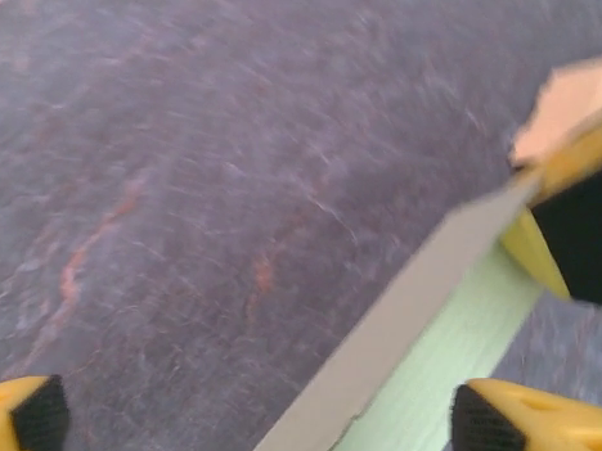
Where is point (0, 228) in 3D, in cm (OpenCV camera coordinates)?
(-18.6, 0.2, 29.7)

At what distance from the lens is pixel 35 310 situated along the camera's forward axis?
0.896 ft

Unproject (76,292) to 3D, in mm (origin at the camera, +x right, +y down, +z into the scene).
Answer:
(-129, 39, 281)

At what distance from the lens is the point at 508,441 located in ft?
0.26

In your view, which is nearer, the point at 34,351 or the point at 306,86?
the point at 34,351

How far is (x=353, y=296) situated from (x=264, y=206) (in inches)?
3.13

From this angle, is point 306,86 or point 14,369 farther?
point 306,86

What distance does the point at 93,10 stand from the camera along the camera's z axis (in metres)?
0.41

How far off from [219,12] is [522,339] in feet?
1.10

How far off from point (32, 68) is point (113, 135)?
0.10 metres

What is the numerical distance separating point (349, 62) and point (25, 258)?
274mm

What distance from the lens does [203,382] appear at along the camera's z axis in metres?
0.26

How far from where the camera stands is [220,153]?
34.1 cm

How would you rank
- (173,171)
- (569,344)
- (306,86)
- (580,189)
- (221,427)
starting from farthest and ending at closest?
(306,86) → (173,171) → (569,344) → (221,427) → (580,189)

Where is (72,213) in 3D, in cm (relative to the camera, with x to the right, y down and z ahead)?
(-14.4, -0.7, 30.7)

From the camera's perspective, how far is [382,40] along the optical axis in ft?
1.36

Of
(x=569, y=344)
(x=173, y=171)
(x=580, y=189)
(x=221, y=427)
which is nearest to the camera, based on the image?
(x=580, y=189)

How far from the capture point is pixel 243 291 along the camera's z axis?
29.2cm

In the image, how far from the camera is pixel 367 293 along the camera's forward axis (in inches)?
11.76

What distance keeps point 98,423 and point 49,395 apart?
183 mm

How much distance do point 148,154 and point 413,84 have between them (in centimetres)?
20.5

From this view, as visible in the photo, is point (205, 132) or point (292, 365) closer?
point (292, 365)

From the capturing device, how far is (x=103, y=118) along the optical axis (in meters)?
0.35
